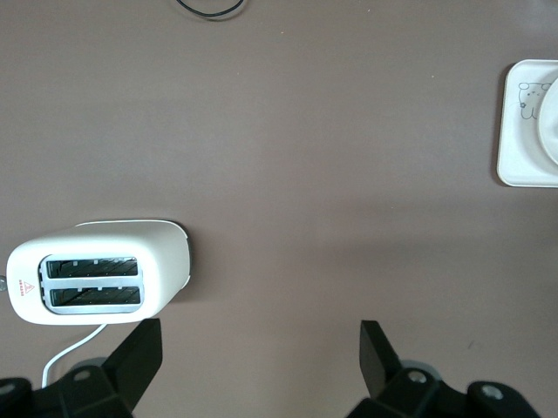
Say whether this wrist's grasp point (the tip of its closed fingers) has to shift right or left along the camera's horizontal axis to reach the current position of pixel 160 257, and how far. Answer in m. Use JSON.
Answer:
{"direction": "left", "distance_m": 0.163}

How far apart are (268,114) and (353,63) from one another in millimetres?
173

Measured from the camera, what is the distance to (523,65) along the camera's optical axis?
587 mm

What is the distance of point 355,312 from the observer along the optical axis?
2.101 ft

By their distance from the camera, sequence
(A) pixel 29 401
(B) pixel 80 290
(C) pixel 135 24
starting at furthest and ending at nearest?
1. (C) pixel 135 24
2. (B) pixel 80 290
3. (A) pixel 29 401

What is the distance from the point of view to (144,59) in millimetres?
586

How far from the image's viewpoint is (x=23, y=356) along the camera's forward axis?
0.643 meters

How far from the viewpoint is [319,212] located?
619 millimetres

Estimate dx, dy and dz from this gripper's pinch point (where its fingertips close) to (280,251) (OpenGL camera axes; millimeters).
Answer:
(8, -9, -462)

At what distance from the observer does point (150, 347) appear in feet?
0.459

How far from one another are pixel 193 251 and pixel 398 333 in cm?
41.9

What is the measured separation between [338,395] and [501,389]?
2.118ft

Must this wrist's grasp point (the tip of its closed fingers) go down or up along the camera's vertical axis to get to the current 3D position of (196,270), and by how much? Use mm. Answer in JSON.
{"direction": "down", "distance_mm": 45}

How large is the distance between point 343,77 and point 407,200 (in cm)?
24.9

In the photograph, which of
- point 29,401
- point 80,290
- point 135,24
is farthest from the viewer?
point 135,24

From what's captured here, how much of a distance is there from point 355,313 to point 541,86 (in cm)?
52.6

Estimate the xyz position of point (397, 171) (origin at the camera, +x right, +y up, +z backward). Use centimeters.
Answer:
(20.9, 7.4, -61.2)

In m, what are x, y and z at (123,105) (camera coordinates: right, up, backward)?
(-0.280, 0.190, -0.594)

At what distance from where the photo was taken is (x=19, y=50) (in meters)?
0.582

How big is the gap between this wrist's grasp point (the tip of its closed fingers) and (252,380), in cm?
55.8

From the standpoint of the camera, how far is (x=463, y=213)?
62.2cm

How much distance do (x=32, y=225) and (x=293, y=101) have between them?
52.8 centimetres

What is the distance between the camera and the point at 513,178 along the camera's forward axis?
0.610m

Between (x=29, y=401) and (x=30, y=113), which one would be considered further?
(x=30, y=113)

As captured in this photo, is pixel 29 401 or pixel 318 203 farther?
pixel 318 203

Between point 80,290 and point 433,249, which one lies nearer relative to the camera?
point 80,290

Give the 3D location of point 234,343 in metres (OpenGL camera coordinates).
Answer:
(-0.090, -0.251, -0.645)
